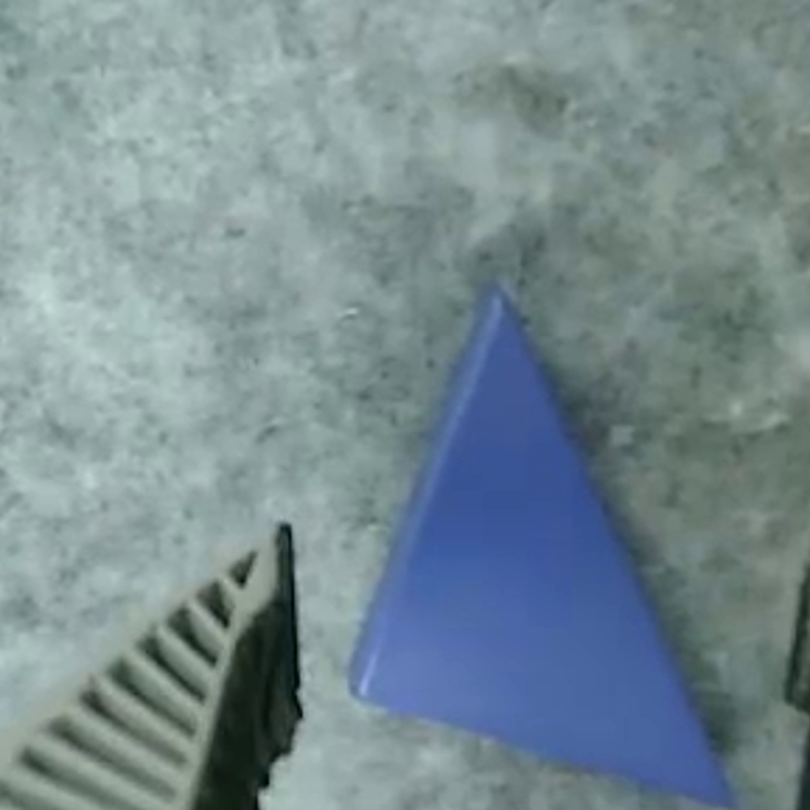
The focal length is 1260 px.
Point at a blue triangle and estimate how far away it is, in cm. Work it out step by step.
Location: (508, 629)
Edges: (352, 665), (620, 544)
Apparent size = √((620 - 352)² + (665 - 544)²) = 294 px
True size ≈ 3.4 cm
Depth = focal length × true size / apparent size = 1260 × 3.4 / 294 = 14.6 cm
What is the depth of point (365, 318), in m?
0.14
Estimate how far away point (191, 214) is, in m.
0.14
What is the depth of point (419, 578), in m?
0.14
